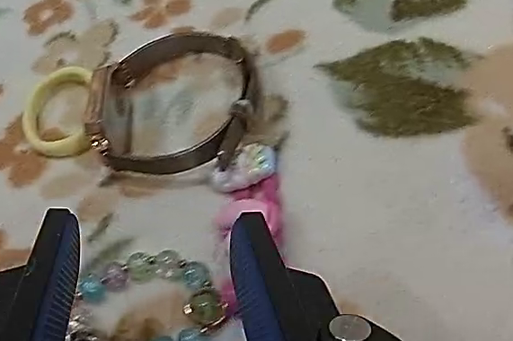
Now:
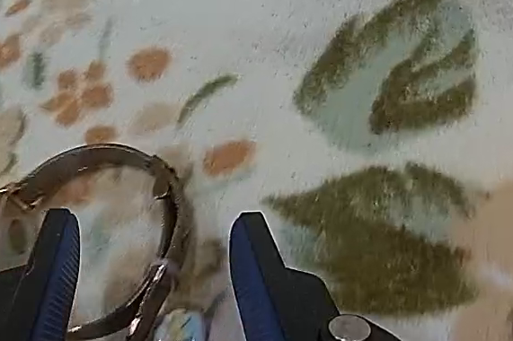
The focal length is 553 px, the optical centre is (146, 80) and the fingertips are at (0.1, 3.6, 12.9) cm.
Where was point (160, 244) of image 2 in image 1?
[237, 98]
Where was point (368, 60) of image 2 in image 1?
out of view
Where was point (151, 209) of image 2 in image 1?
[227, 79]
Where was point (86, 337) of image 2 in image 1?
[175, 171]
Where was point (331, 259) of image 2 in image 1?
[367, 102]
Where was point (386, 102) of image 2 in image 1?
[402, 1]
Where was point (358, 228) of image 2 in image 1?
[386, 80]
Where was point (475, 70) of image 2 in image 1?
out of view
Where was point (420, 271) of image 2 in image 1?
[435, 106]
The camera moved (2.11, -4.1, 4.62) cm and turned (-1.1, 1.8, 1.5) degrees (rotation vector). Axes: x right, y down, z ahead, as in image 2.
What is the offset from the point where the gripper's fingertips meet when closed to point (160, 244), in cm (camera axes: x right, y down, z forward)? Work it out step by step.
Same point in image 1: (237, 98)
Lens distortion: small
With the camera's turn undone = (237, 98) rotated by (1.1, -1.8, -1.5) degrees = (220, 85)
Shift in y = 85 − 244 = -159 px
Pixels from centre = 85 − 80 = 5 px
Depth = (focal length × move down − pixels from centre × move ahead) / shift = (553 × (-4.1) − 5 × 4.62) / (-159) = (-2267.3 − 23.1) / (-159) = -2290.4 / (-159) = 14.4 cm
Right of the camera = (x − centre x) × depth / focal length = (160 − 146) × 14.4 / 553 = 0.4 cm
Down from the camera = (y − centre y) × depth / focal length = (244 − 80) × 14.4 / 553 = 4.3 cm
From the fingertips = (right, down, depth) − fingertips = (0.4, 4.3, 14.4) − (0.1, 3.6, 12.9) = (0.3, 0.7, 1.5) cm
Between the fingers? maybe
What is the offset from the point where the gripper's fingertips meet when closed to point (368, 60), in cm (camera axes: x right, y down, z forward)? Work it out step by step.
Same point in image 1: out of view, so can't triangulate
Estimated depth ≈ 14.9 cm
Right of the camera ≈ 6.3 cm
Down from the camera ≈ -0.6 cm
From the fingertips = (right, down, depth) − fingertips = (6.3, -0.6, 14.9) − (0.1, 3.6, 12.9) = (6.2, -4.2, 2.0) cm
Between the fingers? no
